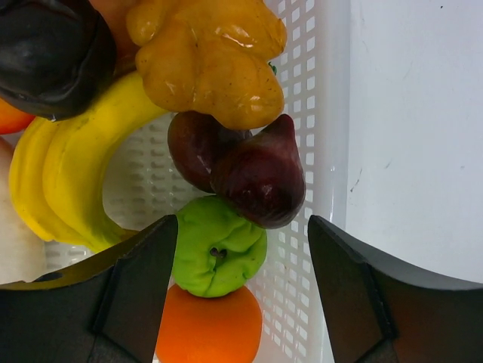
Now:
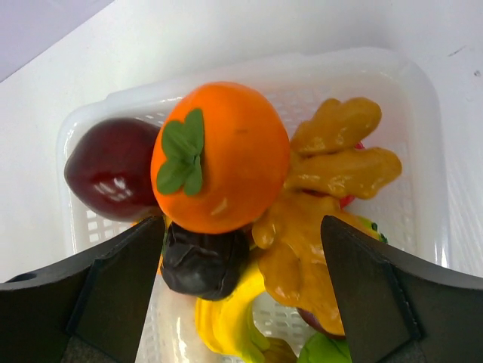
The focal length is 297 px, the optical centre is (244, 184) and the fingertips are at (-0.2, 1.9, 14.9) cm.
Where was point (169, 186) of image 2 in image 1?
out of view
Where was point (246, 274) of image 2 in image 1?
[112, 86]
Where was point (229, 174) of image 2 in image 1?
out of view
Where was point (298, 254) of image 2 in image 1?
[197, 35]
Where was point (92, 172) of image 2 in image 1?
out of view
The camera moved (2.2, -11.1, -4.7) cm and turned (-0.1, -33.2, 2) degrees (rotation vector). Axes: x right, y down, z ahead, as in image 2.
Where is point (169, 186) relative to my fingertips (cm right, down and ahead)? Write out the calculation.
In image 1: out of view, so can't triangulate
Depth by eye ≈ 15.0 cm
Right of the camera = (x − centre x) × depth ÷ focal length = (169 − 244) × 15.0 ÷ 297 = -3.8 cm
Down from the camera = (y − centre y) × depth ÷ focal length = (186 − 184) × 15.0 ÷ 297 = 0.1 cm
Offset = (right, down, depth) − fingertips = (-3.8, 0.1, 15.0) − (-0.2, 1.9, 14.9) = (-3.6, -1.8, 0.1) cm
Between the fingers? maybe
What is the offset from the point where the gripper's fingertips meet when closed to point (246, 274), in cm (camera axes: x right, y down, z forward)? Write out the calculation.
In image 1: (112, 86)
Lens distortion: small
Without the rotation = (112, 86) rotated by (0.1, 33.2, -2) degrees = (289, 94)
Shift in y = 94 − 274 = -180 px
Pixels from centre = 94 − 184 = -90 px
Depth = (focal length × move down − pixels from centre × move ahead) ÷ shift = (297 × (-11.1) − (-90) × (-4.7)) ÷ (-180) = (-3296.7 − 423) ÷ (-180) = -3719.7 ÷ (-180) = 20.7 cm
Right of the camera = (x − centre x) × depth ÷ focal length = (246 − 244) × 20.7 ÷ 297 = 0.1 cm
Down from the camera = (y − centre y) × depth ÷ focal length = (274 − 184) × 20.7 ÷ 297 = 6.3 cm
Offset = (right, down, depth) − fingertips = (0.1, 6.3, 20.7) − (-0.2, 1.9, 14.9) = (0.3, 4.4, 5.8) cm
Between the fingers? no
